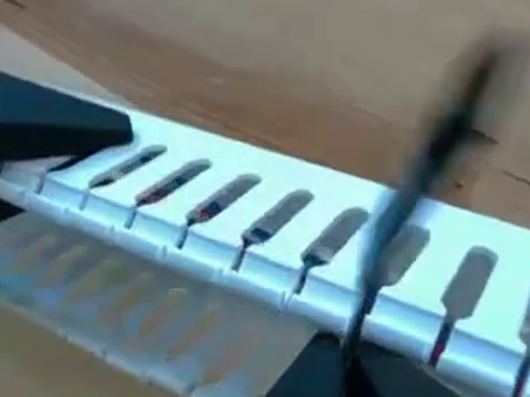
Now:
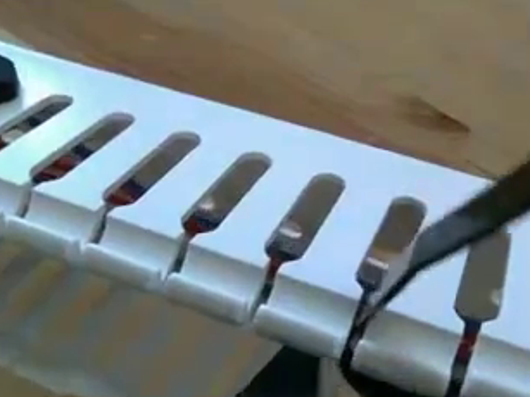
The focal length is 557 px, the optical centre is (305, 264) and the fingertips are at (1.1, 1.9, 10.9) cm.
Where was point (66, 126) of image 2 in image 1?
[163, 167]
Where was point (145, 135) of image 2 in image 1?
[219, 175]
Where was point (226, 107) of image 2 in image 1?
[281, 157]
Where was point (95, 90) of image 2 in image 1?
[187, 142]
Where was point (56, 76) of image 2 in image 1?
[159, 130]
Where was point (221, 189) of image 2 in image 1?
[274, 216]
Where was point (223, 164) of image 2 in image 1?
[277, 197]
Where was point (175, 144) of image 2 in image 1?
[242, 182]
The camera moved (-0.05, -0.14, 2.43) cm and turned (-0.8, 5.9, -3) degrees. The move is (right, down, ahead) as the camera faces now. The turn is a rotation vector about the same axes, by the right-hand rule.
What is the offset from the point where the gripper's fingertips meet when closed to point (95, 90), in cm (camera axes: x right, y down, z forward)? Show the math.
Same point in image 1: (187, 142)
Lens distortion: small
Without the rotation = (187, 142) rotated by (0.8, -5.9, 3) degrees = (132, 123)
Disparity in x = 132 - 95 = 37 px
Pixels from centre = 132 - 305 = -173 px
Depth = (focal length * move right - pixels from centre * move ahead) / disparity = (557 * (-0.05) - (-173) * 2.43) / 37 = (-27.85 - (-420.39)) / 37 = 392.54 / 37 = 10.6 cm
Right of the camera = (x - centre x) * depth / focal length = (95 - 305) * 10.6 / 557 = -4.0 cm
Down from the camera = (y - centre y) * depth / focal length = (90 - 264) * 10.6 / 557 = -3.3 cm
Offset = (right, down, depth) - fingertips = (-4.0, -3.3, 10.6) - (1.1, 1.9, 10.9) = (-5.1, -5.2, -0.3) cm
Between the fingers? no
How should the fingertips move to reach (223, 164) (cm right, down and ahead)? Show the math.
Same point in image 1: (277, 197)
Lens distortion: too large to triangulate
Depth by eye: about 10.0 cm
Right of the camera = (x - centre x) * depth / focal length = (223 - 305) * 10.0 / 557 = -1.5 cm
Down from the camera = (y - centre y) * depth / focal length = (164 - 264) * 10.0 / 557 = -1.8 cm
Offset = (right, down, depth) - fingertips = (-1.5, -1.8, 10.0) - (1.1, 1.9, 10.9) = (-2.6, -3.7, -0.9) cm
Between the fingers? no
